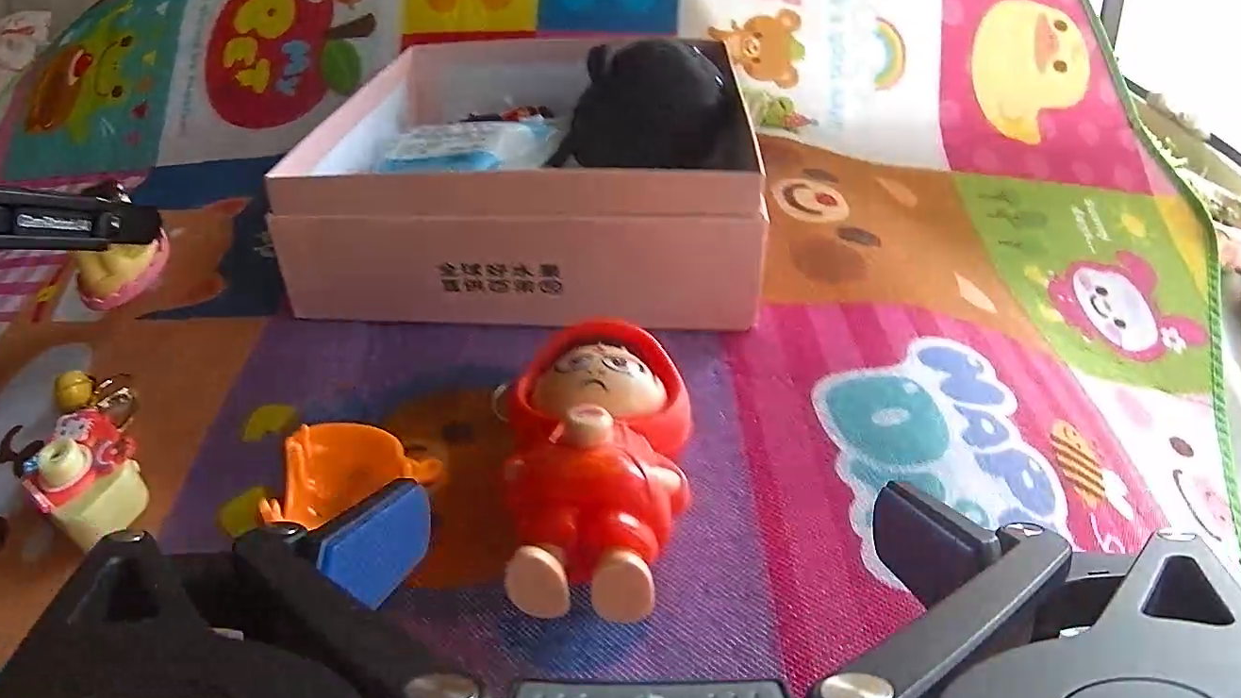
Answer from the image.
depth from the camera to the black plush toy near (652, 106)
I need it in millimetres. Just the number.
316

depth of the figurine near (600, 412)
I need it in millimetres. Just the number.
173

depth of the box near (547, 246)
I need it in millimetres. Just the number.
260

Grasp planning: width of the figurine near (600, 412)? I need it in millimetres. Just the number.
45

